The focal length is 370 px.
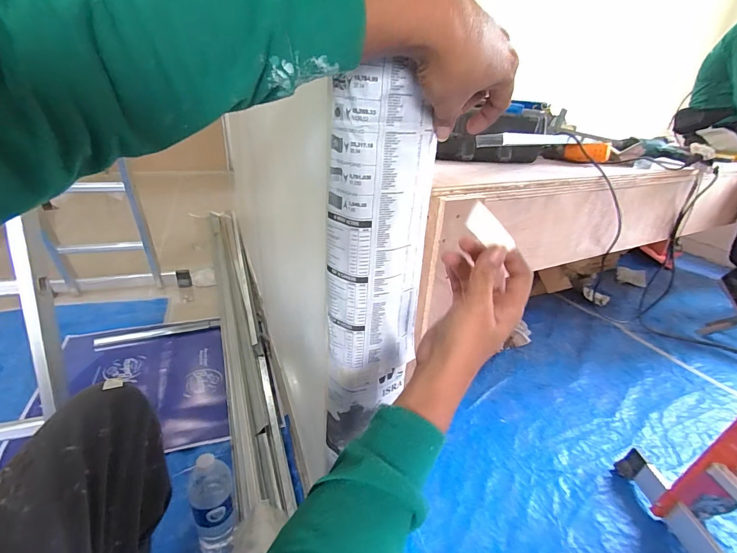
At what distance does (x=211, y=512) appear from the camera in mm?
697

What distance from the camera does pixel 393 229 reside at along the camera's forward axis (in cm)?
38.3

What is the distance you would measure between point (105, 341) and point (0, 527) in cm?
109.5

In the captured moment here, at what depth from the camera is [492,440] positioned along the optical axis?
106.0 cm

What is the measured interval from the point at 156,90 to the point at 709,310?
2.371m

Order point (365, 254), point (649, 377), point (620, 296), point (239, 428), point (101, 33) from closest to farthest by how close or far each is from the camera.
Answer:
point (101, 33) < point (365, 254) < point (239, 428) < point (649, 377) < point (620, 296)

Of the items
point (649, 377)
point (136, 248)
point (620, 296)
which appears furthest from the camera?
point (620, 296)

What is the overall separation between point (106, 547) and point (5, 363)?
114.2 centimetres

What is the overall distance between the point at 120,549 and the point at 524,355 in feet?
4.331

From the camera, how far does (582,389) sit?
1.279 meters

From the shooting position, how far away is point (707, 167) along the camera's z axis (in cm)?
112.6

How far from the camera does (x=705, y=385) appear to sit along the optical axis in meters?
1.311

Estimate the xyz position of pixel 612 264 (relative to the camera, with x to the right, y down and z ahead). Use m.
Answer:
(1.397, -0.069, 2.124)

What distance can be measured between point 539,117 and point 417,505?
1.010 m

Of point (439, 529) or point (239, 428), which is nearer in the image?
point (439, 529)

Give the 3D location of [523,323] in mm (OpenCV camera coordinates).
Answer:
(654, 197, 1557)

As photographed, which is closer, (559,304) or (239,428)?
(239,428)

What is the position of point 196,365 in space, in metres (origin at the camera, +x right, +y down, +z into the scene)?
(-0.601, 0.311, 1.299)

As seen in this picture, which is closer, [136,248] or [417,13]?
[417,13]

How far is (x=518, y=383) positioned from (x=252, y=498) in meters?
0.914

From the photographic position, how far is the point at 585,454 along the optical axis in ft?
3.390

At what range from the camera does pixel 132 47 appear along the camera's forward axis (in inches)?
7.98

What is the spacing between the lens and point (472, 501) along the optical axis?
0.897 metres
